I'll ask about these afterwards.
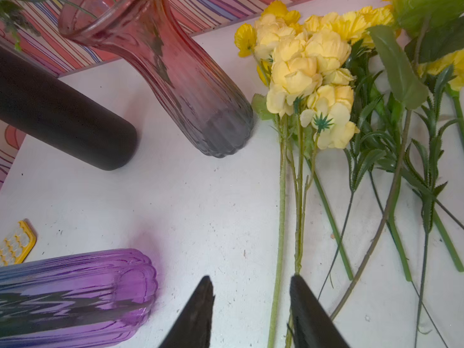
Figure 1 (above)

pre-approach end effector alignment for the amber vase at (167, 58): 8.1 cm to the left / 8.2 cm up
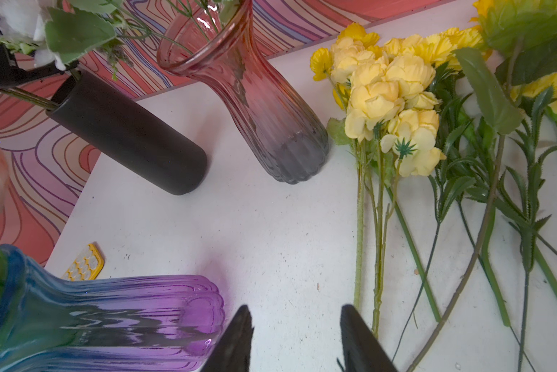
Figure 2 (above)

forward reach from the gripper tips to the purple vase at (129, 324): 8.5 cm
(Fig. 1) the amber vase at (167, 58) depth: 20.5 cm
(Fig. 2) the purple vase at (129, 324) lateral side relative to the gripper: left
